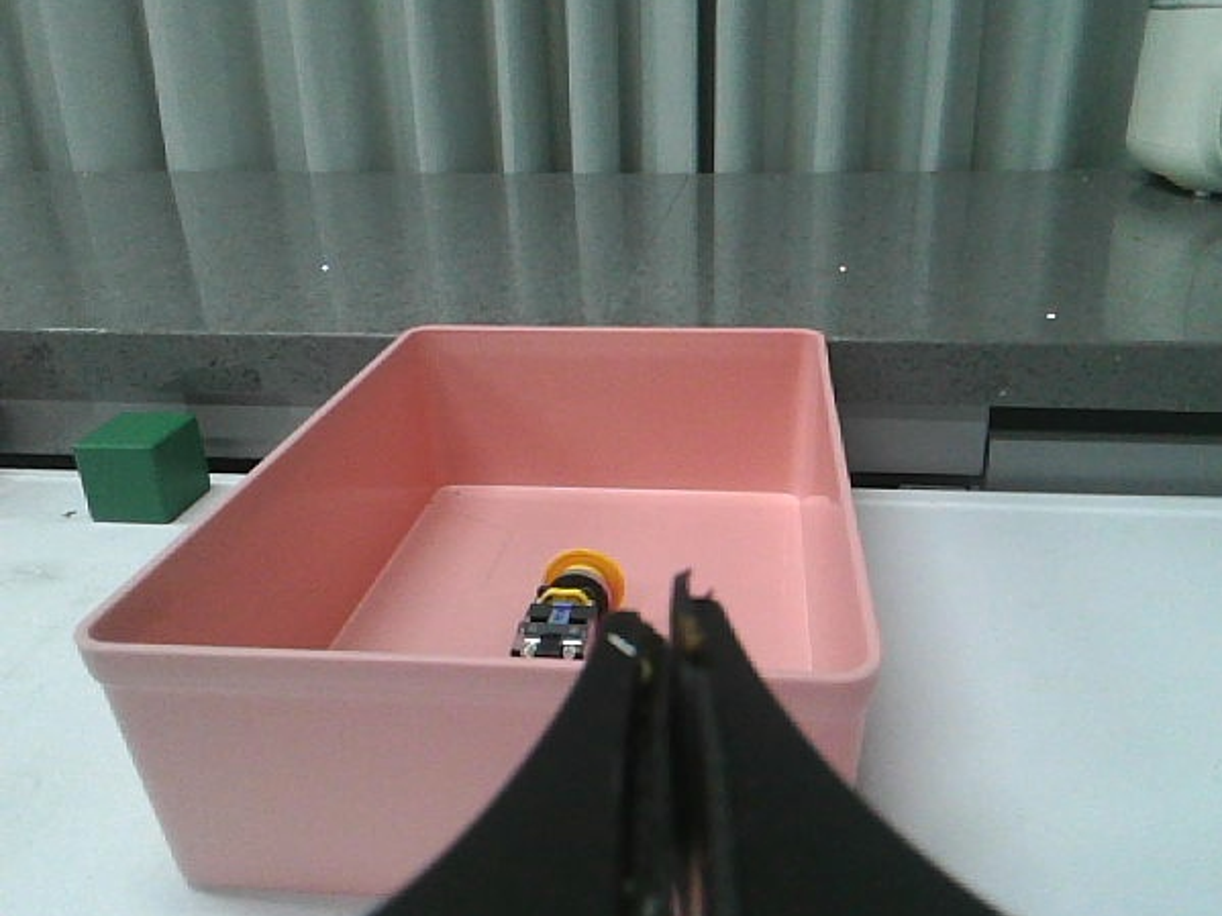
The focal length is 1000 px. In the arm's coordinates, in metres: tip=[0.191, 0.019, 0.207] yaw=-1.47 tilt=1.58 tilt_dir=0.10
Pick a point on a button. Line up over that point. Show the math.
Button: pixel (568, 600)
Where the gripper would land: below the image
Offset right in the image ~ -0.046 m
Offset up in the image ~ 0.271 m
Image right, in the arm's axes = (cos(yaw), sin(yaw)) = (cos(-1.47), sin(-1.47)) = (0.101, -0.995)
Image up, in the arm's axes = (-sin(yaw), cos(yaw)) = (0.995, 0.101)
Move = offset right * image right + offset up * image up = -0.046 * (0.101, -0.995) + 0.271 * (0.995, 0.101) = (0.265, 0.073) m
Target = tip + move = (0.191, 0.019) + (0.265, 0.073) = (0.456, 0.092) m
Distance to move = sqrt(0.265**2 + 0.073**2) = 0.275 m
Lined up before moving (within 0.02 m)? 0.275 >= 0.02, so no
